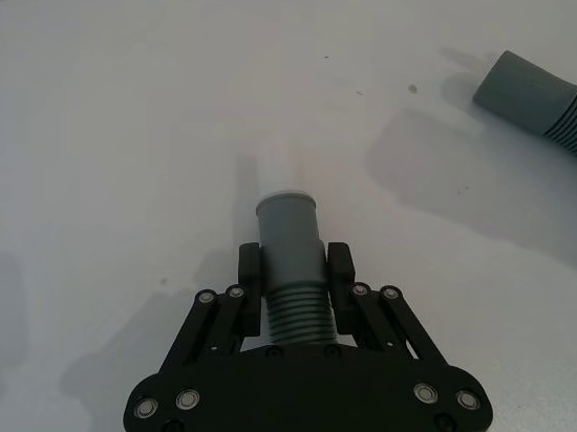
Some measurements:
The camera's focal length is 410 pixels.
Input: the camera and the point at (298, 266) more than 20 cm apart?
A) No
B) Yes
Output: A
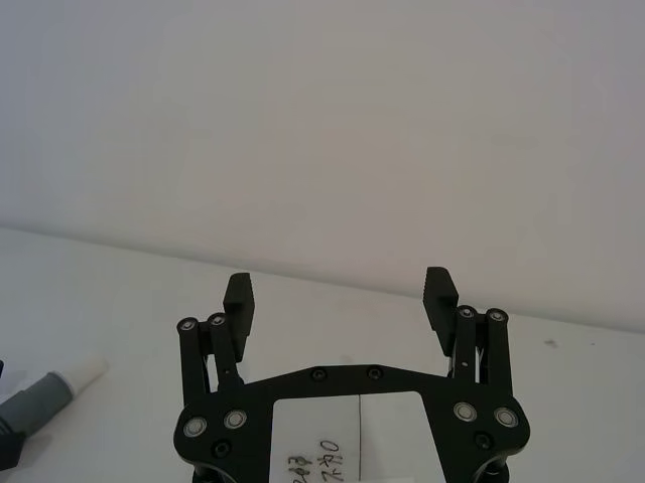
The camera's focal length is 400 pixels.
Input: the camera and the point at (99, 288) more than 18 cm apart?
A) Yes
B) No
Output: A
